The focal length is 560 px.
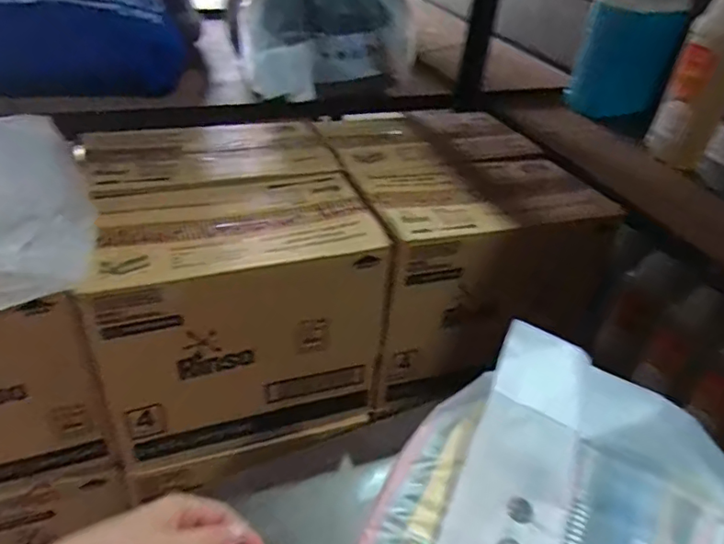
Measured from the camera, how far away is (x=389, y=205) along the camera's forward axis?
83.5 cm

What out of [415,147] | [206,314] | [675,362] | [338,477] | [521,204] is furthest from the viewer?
[675,362]

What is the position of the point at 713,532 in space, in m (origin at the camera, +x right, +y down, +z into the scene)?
(0.252, 0.187, 0.399)

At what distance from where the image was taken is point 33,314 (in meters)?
0.64

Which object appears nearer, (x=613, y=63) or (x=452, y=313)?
(x=452, y=313)

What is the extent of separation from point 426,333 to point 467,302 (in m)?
0.08

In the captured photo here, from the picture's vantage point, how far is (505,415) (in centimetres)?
43.9

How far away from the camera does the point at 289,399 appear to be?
87.0 centimetres

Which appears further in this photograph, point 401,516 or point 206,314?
point 206,314

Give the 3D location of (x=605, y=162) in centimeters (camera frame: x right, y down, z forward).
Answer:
(46.1, -20.7, 105.3)

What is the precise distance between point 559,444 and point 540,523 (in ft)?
0.22

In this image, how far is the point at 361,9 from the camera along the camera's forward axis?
3.628ft

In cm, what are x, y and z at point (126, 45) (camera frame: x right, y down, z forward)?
(-48.2, -46.4, 114.1)

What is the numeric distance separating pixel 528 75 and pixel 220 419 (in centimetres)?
103.2

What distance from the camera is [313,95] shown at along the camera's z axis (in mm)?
1142

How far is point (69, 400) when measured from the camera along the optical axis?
73.4 cm

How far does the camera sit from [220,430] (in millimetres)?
852

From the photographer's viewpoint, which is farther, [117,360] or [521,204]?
[521,204]

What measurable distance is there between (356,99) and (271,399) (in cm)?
66.0

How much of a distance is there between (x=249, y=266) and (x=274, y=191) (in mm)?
203

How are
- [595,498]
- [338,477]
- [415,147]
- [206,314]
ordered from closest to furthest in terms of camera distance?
[595,498], [206,314], [338,477], [415,147]

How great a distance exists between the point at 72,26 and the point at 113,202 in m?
0.51

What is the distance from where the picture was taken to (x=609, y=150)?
108.3cm
